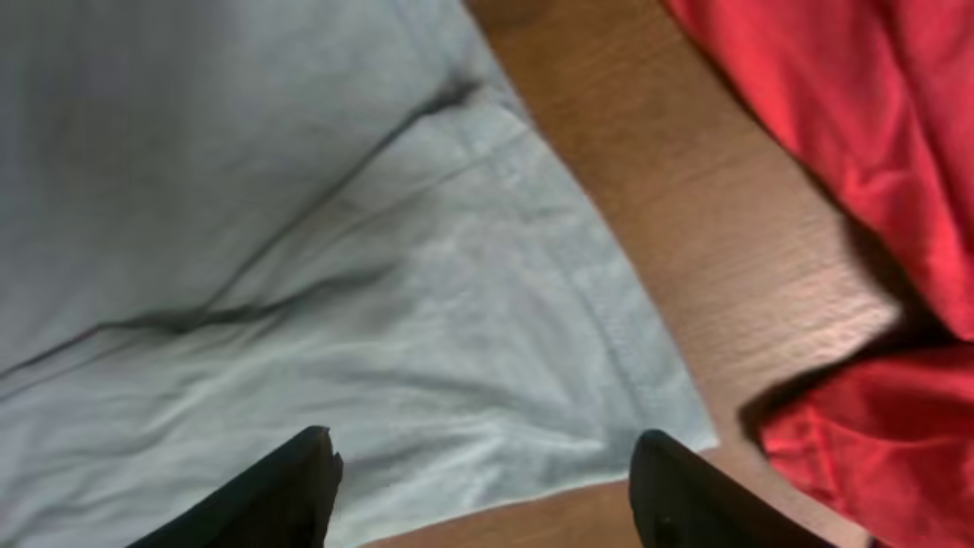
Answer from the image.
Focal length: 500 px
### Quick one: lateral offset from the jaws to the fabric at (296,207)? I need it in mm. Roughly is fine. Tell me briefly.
Approximately 73 millimetres left.

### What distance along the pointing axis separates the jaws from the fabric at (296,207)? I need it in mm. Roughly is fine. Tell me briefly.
Roughly 112 millimetres ahead of the tips.

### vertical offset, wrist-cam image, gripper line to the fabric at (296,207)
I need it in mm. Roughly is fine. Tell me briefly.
Just 15 millimetres up.

